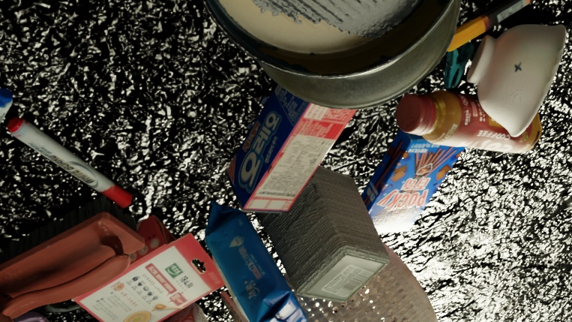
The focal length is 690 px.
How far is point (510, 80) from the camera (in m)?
0.646
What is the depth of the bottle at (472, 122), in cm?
73.1
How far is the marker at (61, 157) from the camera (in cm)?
59.7
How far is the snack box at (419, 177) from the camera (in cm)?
79.5
